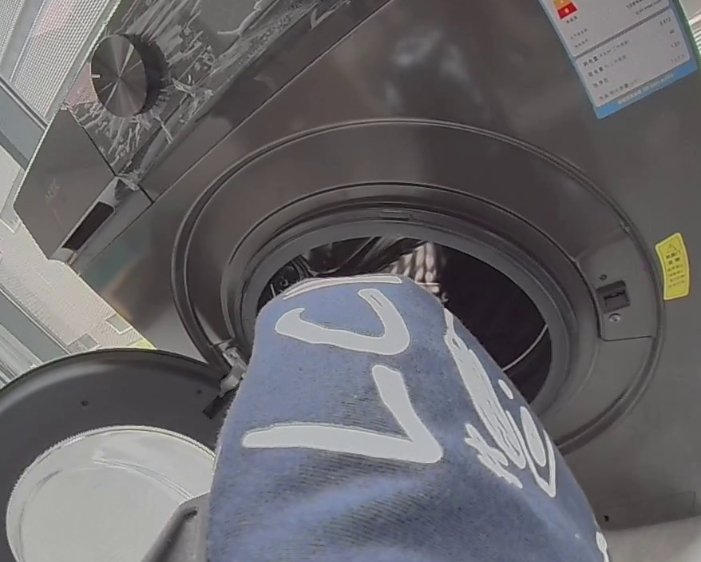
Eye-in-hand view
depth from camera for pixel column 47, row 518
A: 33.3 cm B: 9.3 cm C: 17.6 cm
A
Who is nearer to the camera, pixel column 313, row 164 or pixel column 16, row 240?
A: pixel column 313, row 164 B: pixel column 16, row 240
A
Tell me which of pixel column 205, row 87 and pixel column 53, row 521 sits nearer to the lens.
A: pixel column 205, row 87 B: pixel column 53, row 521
A
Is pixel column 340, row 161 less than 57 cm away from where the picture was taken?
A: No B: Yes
B
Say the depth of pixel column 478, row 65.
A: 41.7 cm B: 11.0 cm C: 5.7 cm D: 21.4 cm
D
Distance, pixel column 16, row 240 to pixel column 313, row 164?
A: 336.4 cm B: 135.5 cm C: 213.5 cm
C
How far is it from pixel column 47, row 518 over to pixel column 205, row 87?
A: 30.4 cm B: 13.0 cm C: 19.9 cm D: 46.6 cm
D
